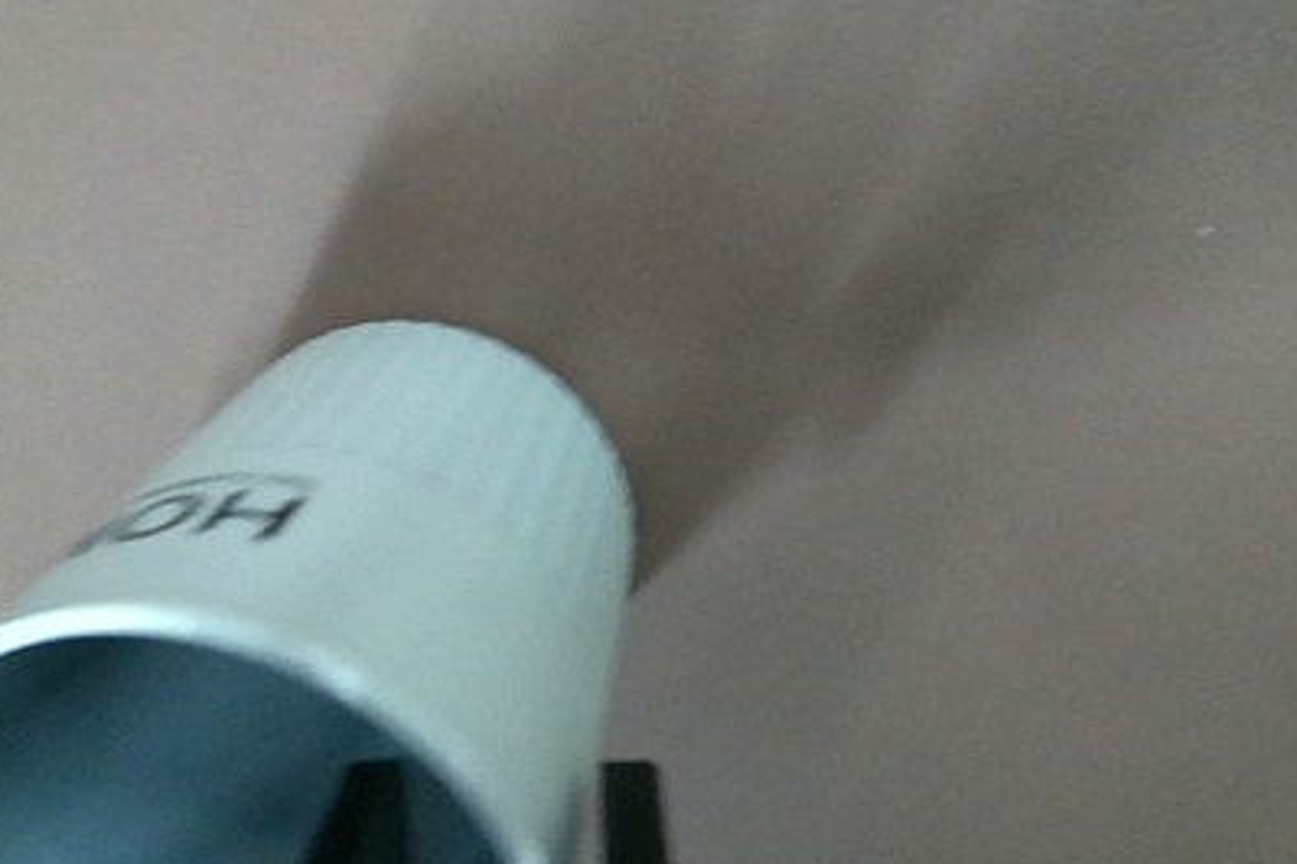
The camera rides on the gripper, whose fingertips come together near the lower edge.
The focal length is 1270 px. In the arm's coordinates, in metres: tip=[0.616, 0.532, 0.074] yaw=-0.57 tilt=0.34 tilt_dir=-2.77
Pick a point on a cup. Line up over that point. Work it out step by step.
Cup: pixel (382, 526)
Where the gripper would land: (501, 826)
Gap right in the picture ≈ -0.012 m
Gap up in the picture ≈ 0.045 m
Picture right, in the arm's axes = (cos(yaw), sin(yaw)) = (cos(-0.57), sin(-0.57)) = (0.842, -0.540)
Picture up, in the arm's axes = (-sin(yaw), cos(yaw)) = (0.540, 0.842)
Move = gap right × picture right + gap up × picture up = -0.012 × (0.842, -0.540) + 0.045 × (0.540, 0.842) = (0.014, 0.044) m
Goal = tip + move = (0.616, 0.532) + (0.014, 0.044) = (0.630, 0.576) m
Distance to move = √(0.014² + 0.044²) = 0.046 m
Already lined up (within 0.02 m)? 0.046 ≥ 0.02, so no
